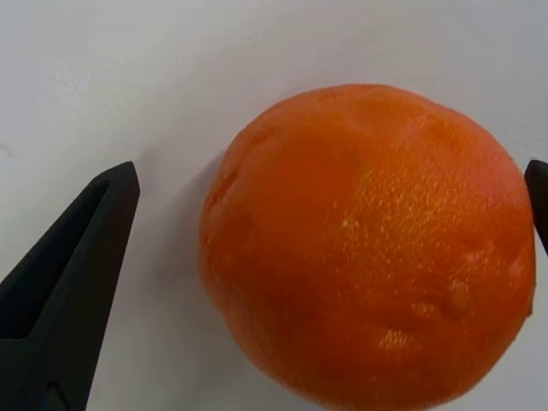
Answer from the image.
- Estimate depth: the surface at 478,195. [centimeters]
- 8.9 centimeters
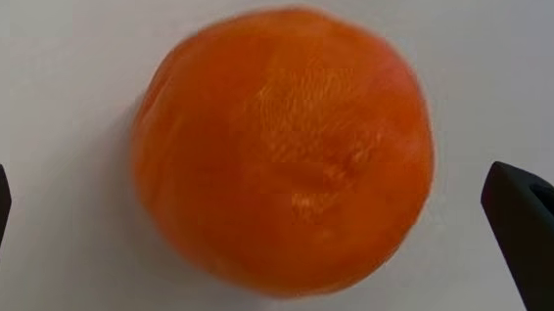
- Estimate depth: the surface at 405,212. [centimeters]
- 14.7 centimeters
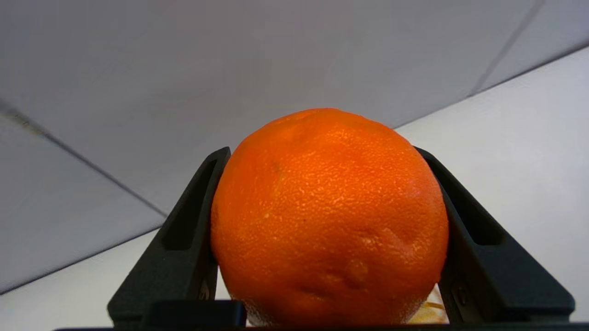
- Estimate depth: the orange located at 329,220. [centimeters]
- 6.4 centimeters
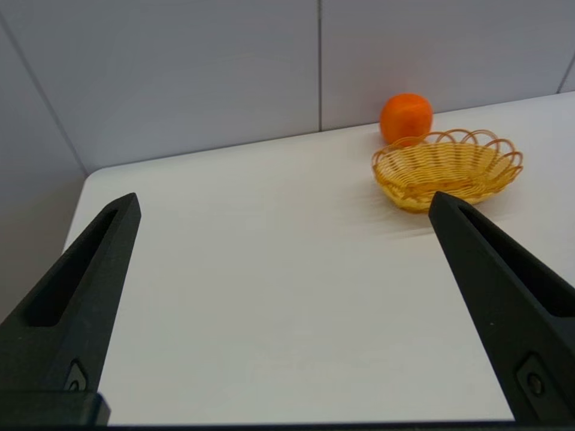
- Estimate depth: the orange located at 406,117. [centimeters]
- 55.7 centimeters
